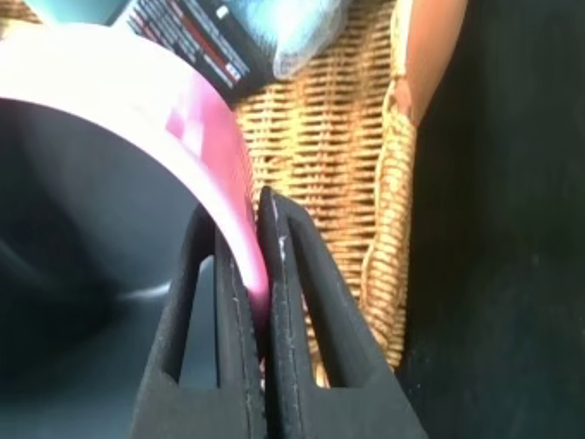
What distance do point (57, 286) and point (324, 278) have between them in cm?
6.8

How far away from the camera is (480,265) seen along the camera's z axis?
232 millimetres

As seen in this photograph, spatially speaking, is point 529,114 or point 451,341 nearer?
point 451,341

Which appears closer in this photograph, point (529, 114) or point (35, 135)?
point (35, 135)

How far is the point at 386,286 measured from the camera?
6.77 inches

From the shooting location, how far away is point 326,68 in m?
0.266

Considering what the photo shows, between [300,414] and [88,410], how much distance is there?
5.6 centimetres

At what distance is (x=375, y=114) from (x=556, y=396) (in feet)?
0.422

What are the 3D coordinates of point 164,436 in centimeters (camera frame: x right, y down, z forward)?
(-1.4, 2.4, 6.0)

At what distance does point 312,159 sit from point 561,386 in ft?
0.418

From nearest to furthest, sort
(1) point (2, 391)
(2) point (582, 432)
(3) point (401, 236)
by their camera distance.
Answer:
(1) point (2, 391), (3) point (401, 236), (2) point (582, 432)

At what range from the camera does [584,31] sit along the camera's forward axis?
0.838ft

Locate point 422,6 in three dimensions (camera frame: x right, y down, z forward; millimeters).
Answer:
(43, -73, 202)

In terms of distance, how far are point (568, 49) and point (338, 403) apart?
23.4cm

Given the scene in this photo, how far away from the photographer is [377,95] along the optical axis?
10.08 inches

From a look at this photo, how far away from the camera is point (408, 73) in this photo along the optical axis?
0.640ft

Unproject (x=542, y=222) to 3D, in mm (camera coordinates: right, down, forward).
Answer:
(95, 2, 231)

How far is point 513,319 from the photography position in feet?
0.728

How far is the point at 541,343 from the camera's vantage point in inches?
8.54

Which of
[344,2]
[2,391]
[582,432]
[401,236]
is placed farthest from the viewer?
[344,2]

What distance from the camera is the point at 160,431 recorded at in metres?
0.060

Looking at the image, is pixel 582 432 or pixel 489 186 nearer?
pixel 582 432

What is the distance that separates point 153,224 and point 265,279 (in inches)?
1.76
